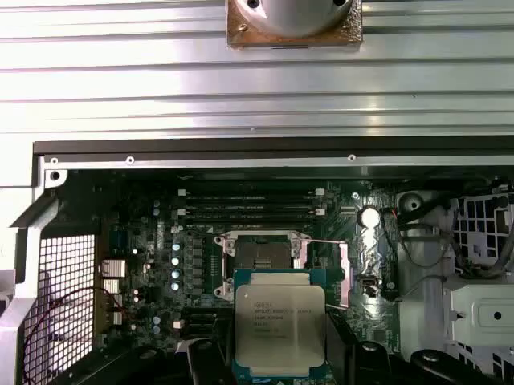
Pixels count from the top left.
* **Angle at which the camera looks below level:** 84 deg
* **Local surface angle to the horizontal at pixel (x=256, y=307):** 2 deg
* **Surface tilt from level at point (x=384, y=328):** 0 deg
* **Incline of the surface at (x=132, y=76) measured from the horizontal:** 0 deg
